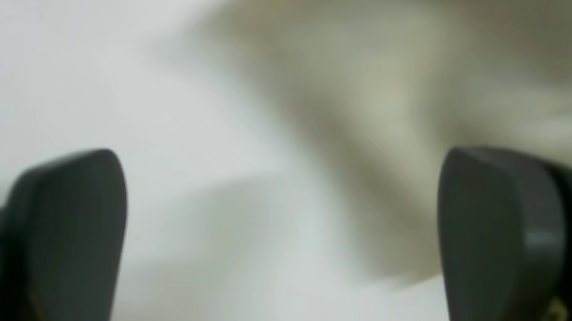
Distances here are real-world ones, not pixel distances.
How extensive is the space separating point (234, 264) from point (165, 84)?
8.4cm

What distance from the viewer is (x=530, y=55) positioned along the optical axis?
166mm

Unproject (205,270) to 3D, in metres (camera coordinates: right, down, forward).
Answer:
(-0.038, 0.052, 0.246)

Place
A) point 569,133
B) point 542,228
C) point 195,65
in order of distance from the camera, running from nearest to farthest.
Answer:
point 542,228 → point 569,133 → point 195,65

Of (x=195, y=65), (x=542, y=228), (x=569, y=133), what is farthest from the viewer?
(x=195, y=65)

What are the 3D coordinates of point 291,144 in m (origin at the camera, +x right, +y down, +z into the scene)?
(0.002, -0.006, 0.209)

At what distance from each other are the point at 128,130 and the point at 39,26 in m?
0.06

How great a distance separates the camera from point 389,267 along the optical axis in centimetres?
20.4

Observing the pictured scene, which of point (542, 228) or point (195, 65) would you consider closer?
point (542, 228)

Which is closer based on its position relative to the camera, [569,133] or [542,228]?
[542,228]

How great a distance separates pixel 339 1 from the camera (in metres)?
0.19

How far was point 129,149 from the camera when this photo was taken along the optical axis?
246 mm

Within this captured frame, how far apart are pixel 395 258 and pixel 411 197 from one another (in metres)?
0.03

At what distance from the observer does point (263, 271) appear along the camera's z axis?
23.1 centimetres

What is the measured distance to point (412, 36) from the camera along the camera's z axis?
17.9cm

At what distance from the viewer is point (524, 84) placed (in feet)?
0.55

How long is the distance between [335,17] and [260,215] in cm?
8.5

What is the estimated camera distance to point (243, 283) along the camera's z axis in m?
0.24

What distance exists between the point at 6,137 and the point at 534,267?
0.27 meters

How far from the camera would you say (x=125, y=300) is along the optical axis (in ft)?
0.90

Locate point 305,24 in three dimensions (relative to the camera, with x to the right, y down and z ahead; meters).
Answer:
(0.007, -0.048, 0.195)

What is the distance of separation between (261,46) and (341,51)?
3.2cm
